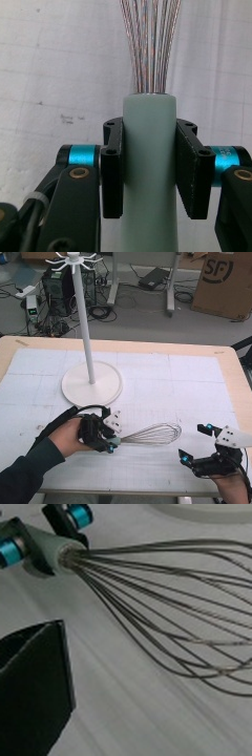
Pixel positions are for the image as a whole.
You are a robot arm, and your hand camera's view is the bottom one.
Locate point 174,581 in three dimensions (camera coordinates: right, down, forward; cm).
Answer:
(3.7, -3.7, 29.3)

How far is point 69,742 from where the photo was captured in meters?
0.211

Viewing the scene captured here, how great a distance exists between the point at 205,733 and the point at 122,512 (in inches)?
10.48

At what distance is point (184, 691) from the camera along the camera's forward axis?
216 millimetres

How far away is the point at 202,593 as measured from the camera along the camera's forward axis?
10.88 inches

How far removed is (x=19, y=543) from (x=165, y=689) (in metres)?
0.120

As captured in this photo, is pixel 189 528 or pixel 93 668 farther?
pixel 189 528

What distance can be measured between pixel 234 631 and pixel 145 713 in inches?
2.98

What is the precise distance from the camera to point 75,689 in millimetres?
236

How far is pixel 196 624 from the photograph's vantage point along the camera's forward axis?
9.99 inches

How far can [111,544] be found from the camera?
352mm

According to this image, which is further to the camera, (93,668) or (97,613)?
(97,613)

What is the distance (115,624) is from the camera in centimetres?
27.2

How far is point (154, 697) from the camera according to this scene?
21.8cm

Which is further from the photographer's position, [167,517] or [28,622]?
[167,517]

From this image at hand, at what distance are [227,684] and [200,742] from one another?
38 mm

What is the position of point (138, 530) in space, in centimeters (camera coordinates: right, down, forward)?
(1.2, -9.1, 36.3)

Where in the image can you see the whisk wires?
(221, 622)
